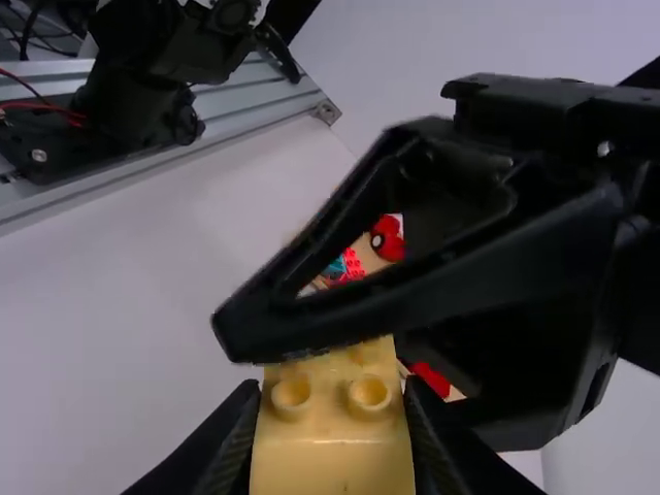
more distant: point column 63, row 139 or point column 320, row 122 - point column 320, row 122
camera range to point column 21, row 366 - 254 mm
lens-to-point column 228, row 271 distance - 413 mm
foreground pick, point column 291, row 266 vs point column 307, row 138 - point column 291, row 266
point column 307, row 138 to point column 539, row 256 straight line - 663 mm
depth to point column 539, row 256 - 78 mm
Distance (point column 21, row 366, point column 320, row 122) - 639 mm
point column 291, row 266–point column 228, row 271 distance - 338 mm
